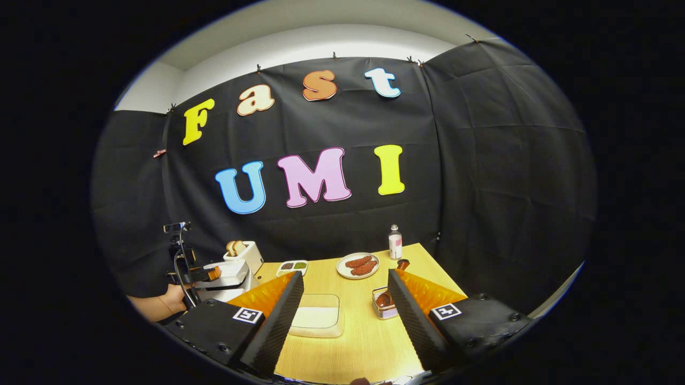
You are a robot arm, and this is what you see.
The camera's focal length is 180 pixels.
Query: From where this photo was taken, how far away is the point at [478, 185]?
A: 718 mm
B: 454 mm
Result: A
Query: Say the depth of the point at [284, 256].
A: 951 mm
B: 462 mm
Result: A
Query: which is nearer, the point at [287, 267] or the point at [295, 255]
A: the point at [295, 255]
B: the point at [287, 267]
Result: B
